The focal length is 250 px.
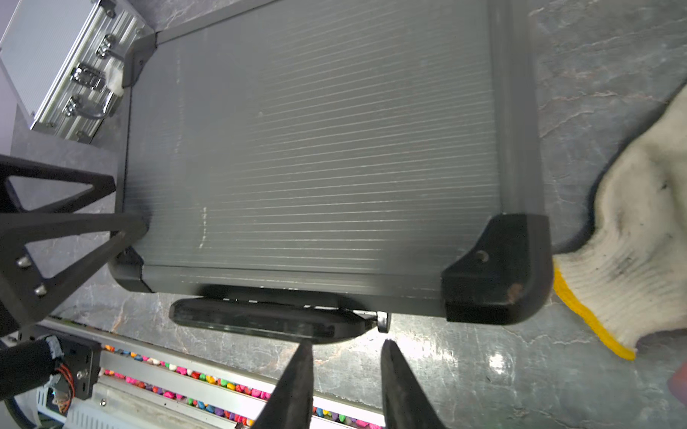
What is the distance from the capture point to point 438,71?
0.133m

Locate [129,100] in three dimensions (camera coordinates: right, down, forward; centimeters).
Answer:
(-18.0, -8.9, 21.4)

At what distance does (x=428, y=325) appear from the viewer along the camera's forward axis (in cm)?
22.2

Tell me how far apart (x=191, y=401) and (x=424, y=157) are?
354 millimetres

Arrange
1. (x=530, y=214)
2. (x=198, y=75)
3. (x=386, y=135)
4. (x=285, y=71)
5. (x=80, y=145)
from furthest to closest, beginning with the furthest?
(x=80, y=145) → (x=198, y=75) → (x=285, y=71) → (x=386, y=135) → (x=530, y=214)

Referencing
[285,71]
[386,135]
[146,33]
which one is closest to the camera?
[386,135]

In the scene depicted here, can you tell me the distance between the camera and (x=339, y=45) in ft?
0.511

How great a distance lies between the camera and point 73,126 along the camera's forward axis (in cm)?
38.4

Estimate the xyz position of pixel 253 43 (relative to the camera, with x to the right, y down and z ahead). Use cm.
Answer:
(-6.3, -11.2, 17.8)

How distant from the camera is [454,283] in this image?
0.113 meters

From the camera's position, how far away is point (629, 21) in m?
0.195

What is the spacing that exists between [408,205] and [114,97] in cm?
49.5

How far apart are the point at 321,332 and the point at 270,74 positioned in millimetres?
151

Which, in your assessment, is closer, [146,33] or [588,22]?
[588,22]

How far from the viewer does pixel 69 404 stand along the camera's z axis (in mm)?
342

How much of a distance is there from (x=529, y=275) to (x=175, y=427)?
0.384 meters

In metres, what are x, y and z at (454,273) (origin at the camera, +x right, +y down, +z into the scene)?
(0.050, 0.025, 0.114)

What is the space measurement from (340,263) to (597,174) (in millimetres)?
211

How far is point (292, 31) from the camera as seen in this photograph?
16.8 cm

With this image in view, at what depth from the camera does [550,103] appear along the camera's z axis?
0.681 ft

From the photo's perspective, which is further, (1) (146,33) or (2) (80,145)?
(2) (80,145)

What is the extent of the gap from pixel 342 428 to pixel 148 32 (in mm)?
544
